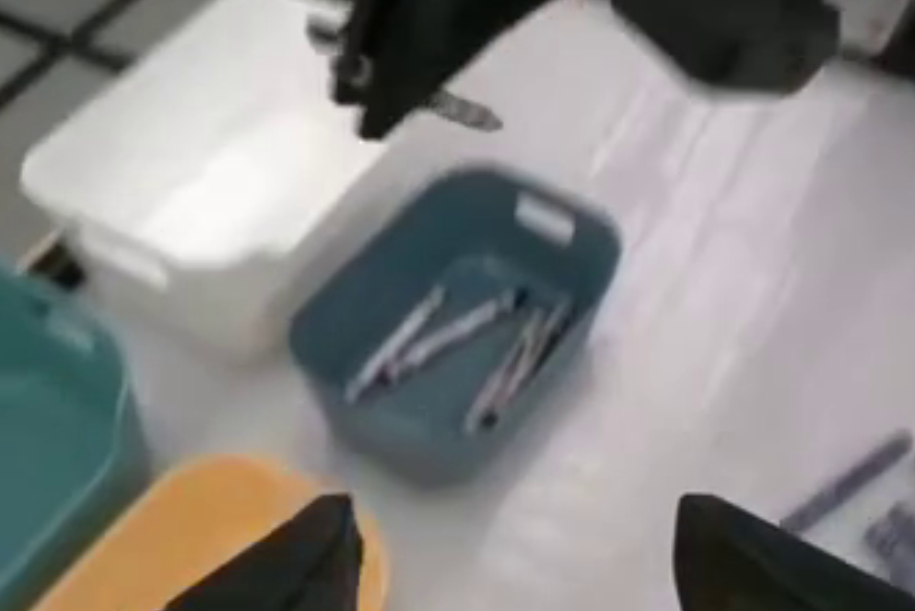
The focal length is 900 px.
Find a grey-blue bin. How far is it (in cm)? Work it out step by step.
Pixel: (490, 233)
Edges: (341, 438), (575, 203)
Span in pixels = √((575 - 341)² + (438 - 203)²) = 332 px
True span ≈ 16.1 cm
Depth = focal length × true span / span in pixels = 900 × 16.1 / 332 = 43.6 cm
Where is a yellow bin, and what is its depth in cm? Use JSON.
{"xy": [225, 499], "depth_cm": 38.0}
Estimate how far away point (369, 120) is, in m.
0.287
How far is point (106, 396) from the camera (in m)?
0.419
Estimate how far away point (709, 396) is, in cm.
44.7
